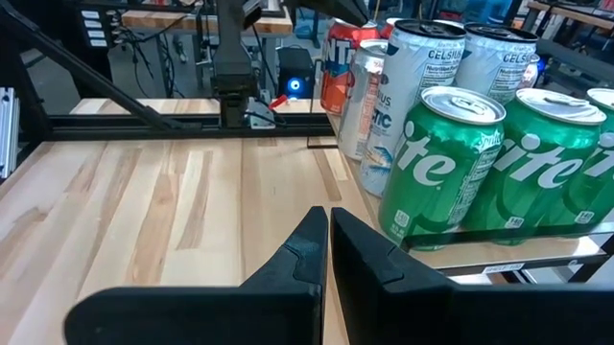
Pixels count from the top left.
Depth from the camera, the tall silver can near (x=367, y=62) as reference: is the green can near (x=448, y=147) farther or closer?
closer
To put the green can near (x=448, y=147) at the tall white can near (x=425, y=42), which way in the frame must it move? Answer with up or down.
up
Within the camera frame, is the tall silver can near (x=367, y=62) situated up or down from the green can near (x=448, y=147)?
up
